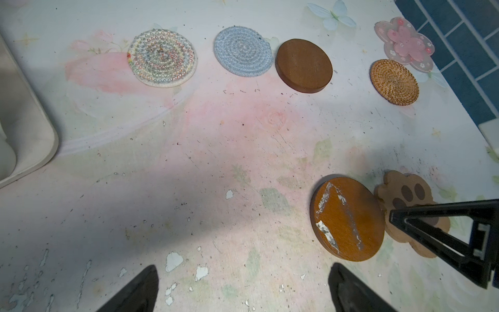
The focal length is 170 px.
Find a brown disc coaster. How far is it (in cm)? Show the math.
Location: (394, 81)
Opposite edges: (374, 62), (413, 101)
Size in the image = √((413 − 374)² + (101 − 62)²) = 55 px
Physical size ≈ 10.7 cm
Distance = focal length × physical size / size in the image = 170 × 10.7 / 55 = 33.1 cm
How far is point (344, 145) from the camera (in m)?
0.297
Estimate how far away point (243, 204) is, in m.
0.237
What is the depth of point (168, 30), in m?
0.293
